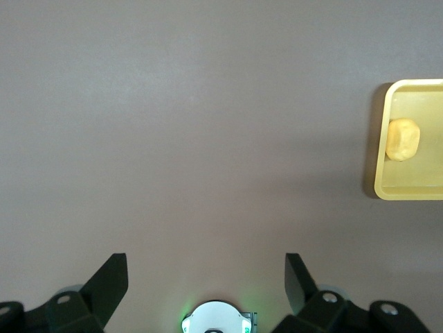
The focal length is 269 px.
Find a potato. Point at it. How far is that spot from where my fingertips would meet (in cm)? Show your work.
Where the fingertips would meet: at (206, 271), depth ≈ 16.4 cm
Potato: at (403, 139), depth ≈ 55.7 cm
Ahead = object depth - fingertip depth = 55.7 - 16.4 = 39.3 cm
Right of the fingertips ≈ 38.7 cm
Down from the fingertips ≈ -12.6 cm
Total distance = sqrt(ahead^2 + right^2 + down^2) = sqrt(39.3^2 + 38.7^2 + (-12.6)^2) = 56.6 cm
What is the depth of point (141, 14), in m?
0.564
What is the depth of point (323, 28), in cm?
55.4
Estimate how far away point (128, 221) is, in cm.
67.1
